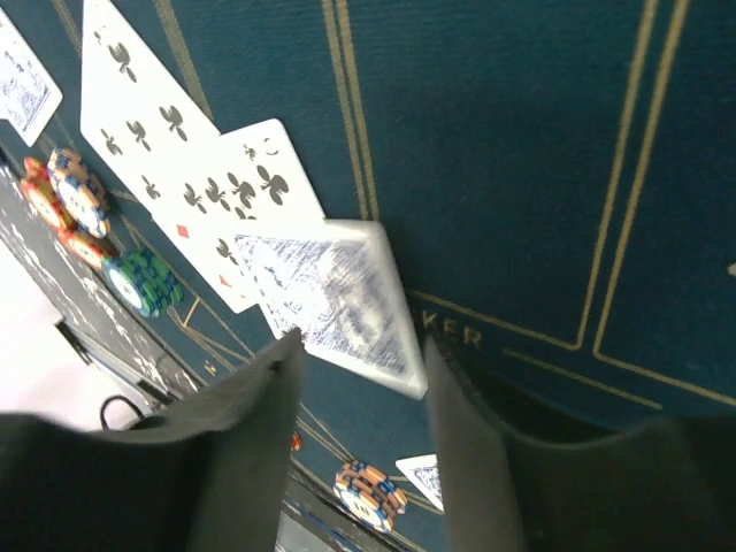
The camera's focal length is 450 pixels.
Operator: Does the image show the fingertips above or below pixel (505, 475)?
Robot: above
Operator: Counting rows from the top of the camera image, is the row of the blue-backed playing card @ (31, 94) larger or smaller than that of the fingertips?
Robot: smaller
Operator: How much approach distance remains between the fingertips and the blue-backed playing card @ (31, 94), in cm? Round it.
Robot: 13 centimeters
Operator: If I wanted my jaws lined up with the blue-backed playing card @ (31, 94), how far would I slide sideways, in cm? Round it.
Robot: 16 centimeters left
